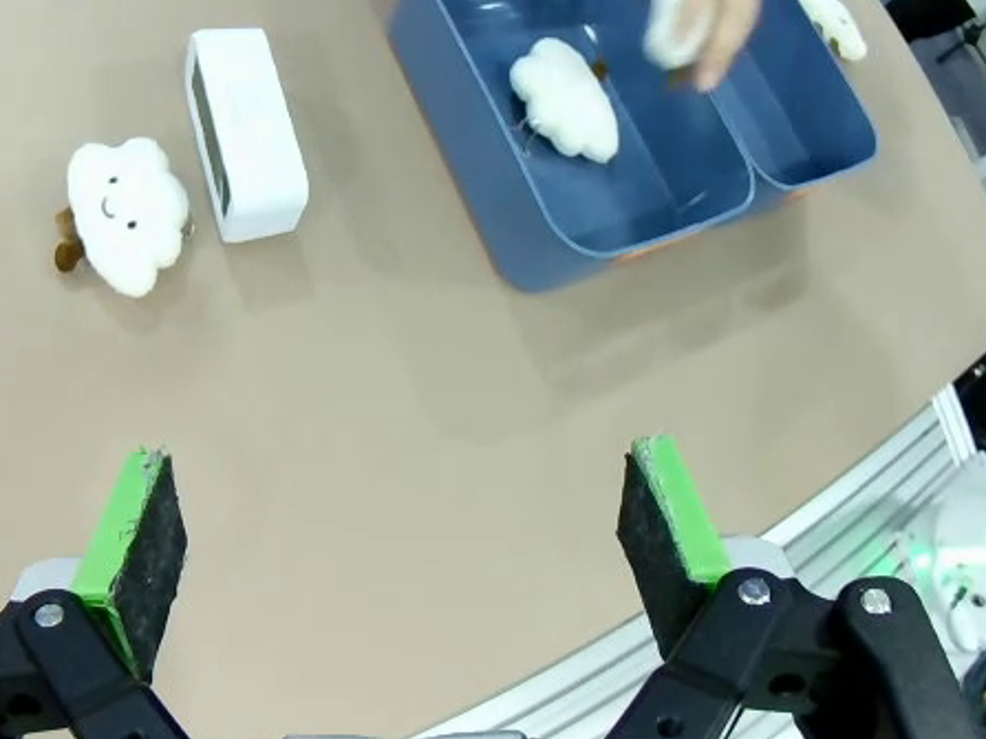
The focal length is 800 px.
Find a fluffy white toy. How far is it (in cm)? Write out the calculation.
Location: (559, 87)
Opposite edges: (531, 50), (601, 163)
Size in pixels = sqrt((601 - 531)^2 + (163 - 50)^2) = 133 px
Physical size ≈ 10.3 cm
Depth = focal length * physical size / size in pixels = 800 * 10.3 / 133 = 62.0 cm
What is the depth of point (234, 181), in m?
0.460
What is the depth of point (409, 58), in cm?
60.1
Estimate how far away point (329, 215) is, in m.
0.551
